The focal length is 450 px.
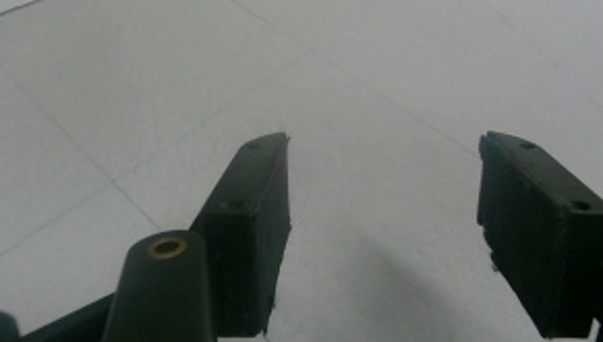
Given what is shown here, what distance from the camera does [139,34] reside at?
193mm

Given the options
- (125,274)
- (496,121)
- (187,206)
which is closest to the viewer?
(125,274)

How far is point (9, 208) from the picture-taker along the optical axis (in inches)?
5.73

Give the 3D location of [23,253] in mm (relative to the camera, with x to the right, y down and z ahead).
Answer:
(-78, 23, 137)

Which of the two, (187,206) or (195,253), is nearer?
(195,253)

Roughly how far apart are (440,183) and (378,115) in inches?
1.42

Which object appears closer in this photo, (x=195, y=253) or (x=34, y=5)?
(x=195, y=253)

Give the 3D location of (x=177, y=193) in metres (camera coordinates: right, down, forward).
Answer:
(-0.039, 0.007, 0.148)

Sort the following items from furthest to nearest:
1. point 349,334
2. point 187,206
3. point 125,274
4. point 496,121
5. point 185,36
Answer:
point 185,36, point 496,121, point 187,206, point 349,334, point 125,274

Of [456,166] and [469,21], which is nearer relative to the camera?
[456,166]

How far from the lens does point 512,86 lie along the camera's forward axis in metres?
0.178

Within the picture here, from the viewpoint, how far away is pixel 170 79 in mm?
178

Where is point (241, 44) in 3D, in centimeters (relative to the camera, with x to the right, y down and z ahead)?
(-2.5, -5.4, 19.1)

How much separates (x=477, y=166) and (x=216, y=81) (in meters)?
0.103

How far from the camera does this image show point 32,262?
0.445 ft

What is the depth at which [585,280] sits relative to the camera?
0.222 ft

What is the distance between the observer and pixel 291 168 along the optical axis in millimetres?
154

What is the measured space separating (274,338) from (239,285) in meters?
0.054

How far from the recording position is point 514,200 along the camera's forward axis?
0.081 meters

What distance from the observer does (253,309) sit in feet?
0.248

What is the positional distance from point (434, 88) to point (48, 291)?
0.146 metres

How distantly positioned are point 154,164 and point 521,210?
0.383 ft

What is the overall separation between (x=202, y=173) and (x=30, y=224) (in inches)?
2.01
